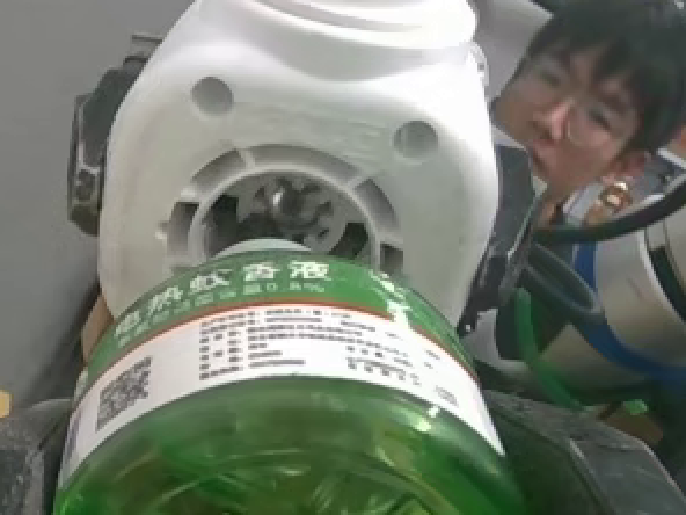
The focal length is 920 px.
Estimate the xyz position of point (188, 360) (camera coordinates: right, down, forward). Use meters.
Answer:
(-0.013, 0.009, 0.076)

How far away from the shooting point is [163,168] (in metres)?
0.119

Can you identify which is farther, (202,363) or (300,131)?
(300,131)

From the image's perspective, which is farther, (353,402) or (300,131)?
(300,131)

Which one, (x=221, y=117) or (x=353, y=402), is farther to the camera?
(x=221, y=117)

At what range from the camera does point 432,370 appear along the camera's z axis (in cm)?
8.0

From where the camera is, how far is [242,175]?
4.71 inches

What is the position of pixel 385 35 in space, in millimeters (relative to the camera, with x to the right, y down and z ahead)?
(5, -27, 118)

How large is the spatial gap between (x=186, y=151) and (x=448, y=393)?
0.181 feet

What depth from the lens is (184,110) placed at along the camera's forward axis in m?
0.115

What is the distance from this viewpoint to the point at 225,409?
0.233 ft

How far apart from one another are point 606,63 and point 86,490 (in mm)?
1012

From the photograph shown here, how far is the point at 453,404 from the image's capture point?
3.03 inches

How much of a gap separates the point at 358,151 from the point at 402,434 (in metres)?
0.055

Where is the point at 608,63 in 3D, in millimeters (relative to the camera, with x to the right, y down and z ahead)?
(265, -196, 1018)

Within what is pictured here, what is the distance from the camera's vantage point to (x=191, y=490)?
73 mm

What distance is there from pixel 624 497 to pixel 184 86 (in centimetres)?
7.0

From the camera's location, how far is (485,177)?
12.3cm

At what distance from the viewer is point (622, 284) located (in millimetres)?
375
